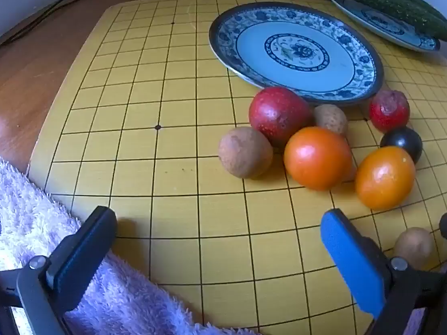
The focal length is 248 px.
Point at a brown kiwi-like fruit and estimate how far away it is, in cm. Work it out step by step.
Pixel: (245, 151)
Edge pixels: (232, 129), (258, 175)
Span in the image = sqrt((258 - 232)**2 + (175 - 129)**2) = 53 px
True span ~ 2.5 cm
Depth = focal length * true span / span in the image = 248 * 2.5 / 53 = 11.7 cm
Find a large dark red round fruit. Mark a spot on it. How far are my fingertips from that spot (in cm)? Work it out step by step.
Where the fingertips would meet: pixel (217, 202), depth ~ 13.1 cm
Large dark red round fruit: pixel (278, 115), depth ~ 11.8 cm
Ahead = object depth - fingertip depth = 11.8 - 13.1 = -1.3 cm
Right of the fingertips ~ 3.0 cm
Down from the fingertips ~ -4.6 cm
Distance = sqrt(ahead**2 + right**2 + down**2) = sqrt((-1.3)**2 + 3.0**2 + (-4.6)**2) = 5.6 cm
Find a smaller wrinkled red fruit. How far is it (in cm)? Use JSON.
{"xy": [389, 110], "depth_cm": 12.8}
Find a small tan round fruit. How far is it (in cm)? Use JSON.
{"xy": [331, 119], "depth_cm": 12.4}
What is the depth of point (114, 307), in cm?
8.0
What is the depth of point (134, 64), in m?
0.19
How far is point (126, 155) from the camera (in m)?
0.14
